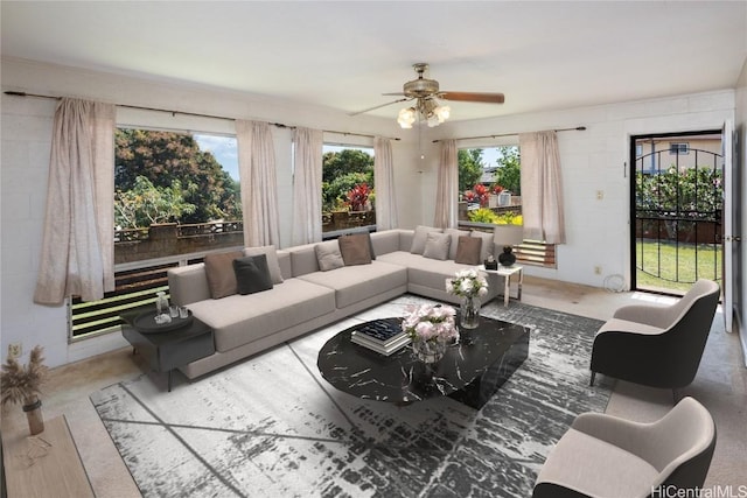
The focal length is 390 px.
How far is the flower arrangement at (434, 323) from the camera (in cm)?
254.9
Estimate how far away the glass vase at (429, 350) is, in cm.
262.9
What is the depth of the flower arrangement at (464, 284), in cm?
319.5
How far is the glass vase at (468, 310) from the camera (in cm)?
330.9
